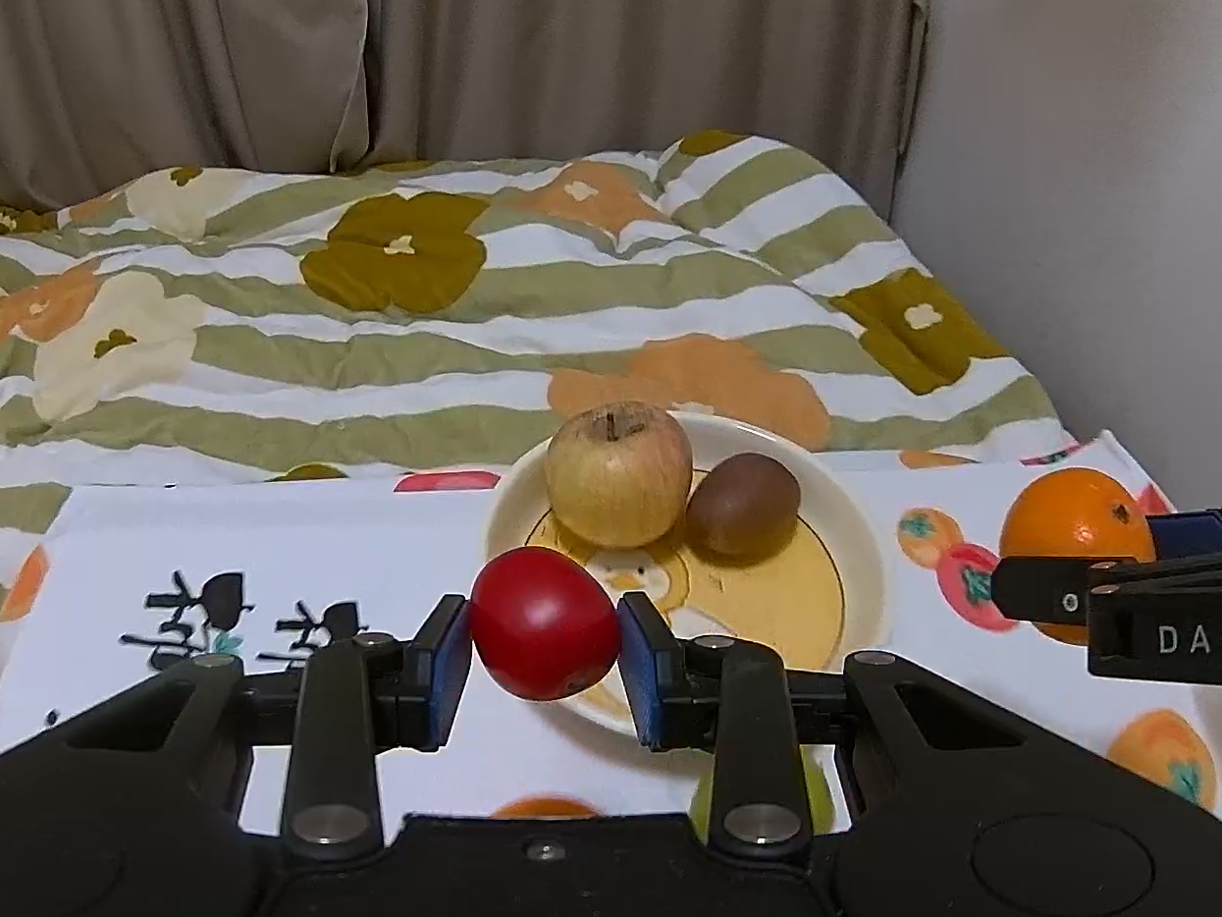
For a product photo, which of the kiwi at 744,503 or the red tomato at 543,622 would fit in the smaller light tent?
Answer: the red tomato
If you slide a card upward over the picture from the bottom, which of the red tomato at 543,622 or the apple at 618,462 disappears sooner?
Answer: the red tomato
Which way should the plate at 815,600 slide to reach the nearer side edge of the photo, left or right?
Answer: right
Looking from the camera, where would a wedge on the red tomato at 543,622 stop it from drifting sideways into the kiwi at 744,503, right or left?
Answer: right
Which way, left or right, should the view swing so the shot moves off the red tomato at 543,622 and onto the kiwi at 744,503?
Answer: right
